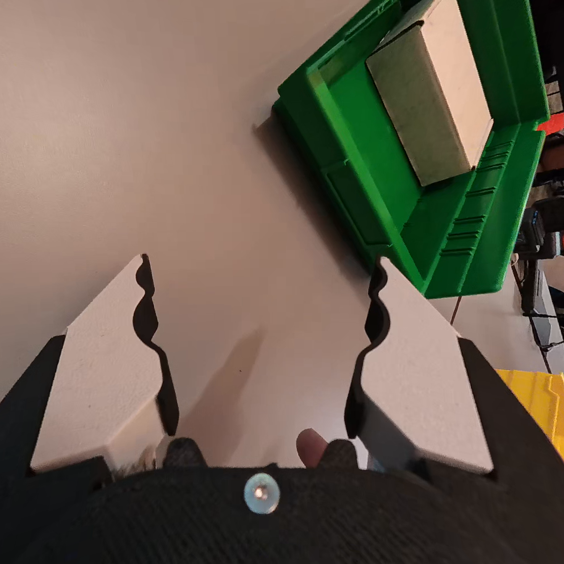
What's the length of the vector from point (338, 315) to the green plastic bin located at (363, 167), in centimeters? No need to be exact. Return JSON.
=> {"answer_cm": 13}
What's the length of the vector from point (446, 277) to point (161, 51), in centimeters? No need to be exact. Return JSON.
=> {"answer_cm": 27}
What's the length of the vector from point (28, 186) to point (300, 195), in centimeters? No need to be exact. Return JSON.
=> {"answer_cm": 18}
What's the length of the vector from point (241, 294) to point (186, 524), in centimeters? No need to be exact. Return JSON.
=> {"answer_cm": 17}
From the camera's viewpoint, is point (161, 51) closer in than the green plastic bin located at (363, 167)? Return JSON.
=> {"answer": true}
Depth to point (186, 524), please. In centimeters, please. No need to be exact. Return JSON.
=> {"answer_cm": 5}
